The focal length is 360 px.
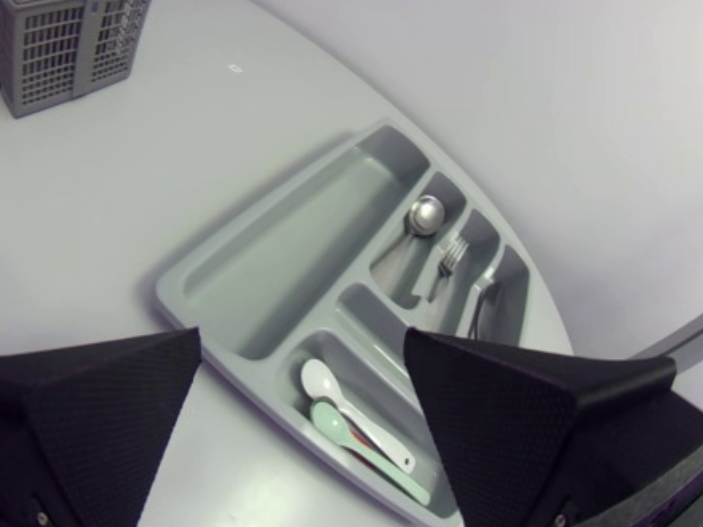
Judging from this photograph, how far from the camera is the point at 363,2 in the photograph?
0.539m

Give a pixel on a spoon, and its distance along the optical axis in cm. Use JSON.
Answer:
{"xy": [421, 219], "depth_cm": 42.4}

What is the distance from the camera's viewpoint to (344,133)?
1.538 ft

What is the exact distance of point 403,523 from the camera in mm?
234

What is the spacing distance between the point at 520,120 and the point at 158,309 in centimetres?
62.0

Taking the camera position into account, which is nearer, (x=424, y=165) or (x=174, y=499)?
(x=174, y=499)

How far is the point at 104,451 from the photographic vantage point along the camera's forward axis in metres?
0.050

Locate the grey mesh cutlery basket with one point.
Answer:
(67, 31)

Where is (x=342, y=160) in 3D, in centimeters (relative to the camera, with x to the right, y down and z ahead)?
(-0.8, -10.6, 36.4)

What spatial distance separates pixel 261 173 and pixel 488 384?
0.319 m

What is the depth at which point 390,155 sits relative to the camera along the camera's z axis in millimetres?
453

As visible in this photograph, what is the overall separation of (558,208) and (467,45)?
1.126 feet

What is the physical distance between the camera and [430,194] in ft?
1.479

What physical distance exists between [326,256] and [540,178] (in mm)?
488

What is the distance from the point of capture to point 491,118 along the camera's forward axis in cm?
58.2

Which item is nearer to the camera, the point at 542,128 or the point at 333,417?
the point at 333,417

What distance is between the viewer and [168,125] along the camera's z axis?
304 mm

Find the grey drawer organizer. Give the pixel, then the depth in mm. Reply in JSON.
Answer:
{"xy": [275, 246], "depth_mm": 302}

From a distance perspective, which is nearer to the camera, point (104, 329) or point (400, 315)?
point (104, 329)

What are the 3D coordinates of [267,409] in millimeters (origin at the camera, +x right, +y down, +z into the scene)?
(-48, 88, 201)
